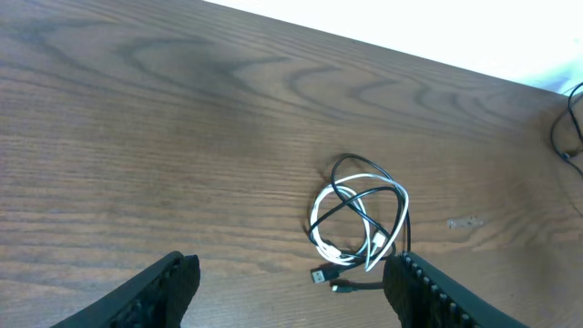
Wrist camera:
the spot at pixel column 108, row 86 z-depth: 12 in
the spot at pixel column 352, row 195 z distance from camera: 16 in
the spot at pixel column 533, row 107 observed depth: 26 in
